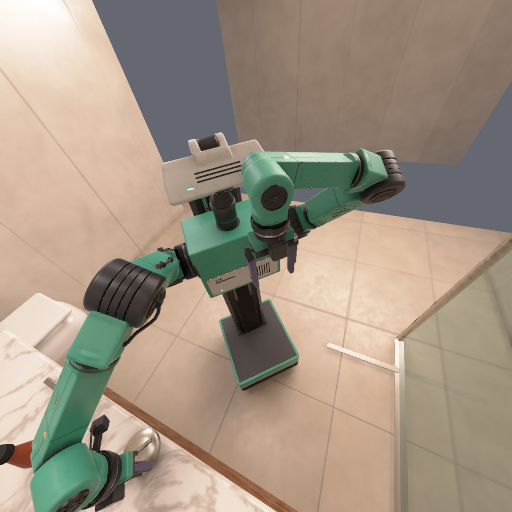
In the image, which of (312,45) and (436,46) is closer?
(436,46)

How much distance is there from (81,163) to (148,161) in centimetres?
63.9

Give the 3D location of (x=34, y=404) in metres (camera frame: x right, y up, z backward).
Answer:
(-0.665, -0.446, -0.620)

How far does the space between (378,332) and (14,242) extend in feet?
8.547

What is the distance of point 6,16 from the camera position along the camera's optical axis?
3.790ft

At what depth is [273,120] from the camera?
3.324 metres

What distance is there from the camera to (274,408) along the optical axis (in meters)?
1.274

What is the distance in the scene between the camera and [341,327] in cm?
155.5

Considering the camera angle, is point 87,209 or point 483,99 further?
point 483,99

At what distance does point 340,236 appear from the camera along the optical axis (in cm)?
217.5

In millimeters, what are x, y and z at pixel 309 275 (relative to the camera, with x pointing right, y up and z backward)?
(491, -179, -1892)

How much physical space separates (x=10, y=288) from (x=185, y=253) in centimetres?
176.4

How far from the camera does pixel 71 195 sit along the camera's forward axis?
1.619 m

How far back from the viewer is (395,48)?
7.550ft

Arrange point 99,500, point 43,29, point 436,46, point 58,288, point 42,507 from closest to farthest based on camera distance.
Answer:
point 42,507 → point 99,500 → point 43,29 → point 58,288 → point 436,46

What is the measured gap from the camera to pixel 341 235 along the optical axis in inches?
85.93

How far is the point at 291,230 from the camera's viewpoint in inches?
15.11

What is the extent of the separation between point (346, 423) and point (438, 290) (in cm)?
126.8

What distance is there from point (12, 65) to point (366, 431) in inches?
115.92

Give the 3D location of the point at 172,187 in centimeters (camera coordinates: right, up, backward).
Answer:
(-15.7, 12.9, -38.9)

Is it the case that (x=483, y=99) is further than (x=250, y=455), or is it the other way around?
(x=483, y=99)

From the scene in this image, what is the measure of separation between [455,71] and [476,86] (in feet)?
0.953

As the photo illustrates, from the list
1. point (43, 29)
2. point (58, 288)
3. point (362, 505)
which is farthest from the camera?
point (58, 288)
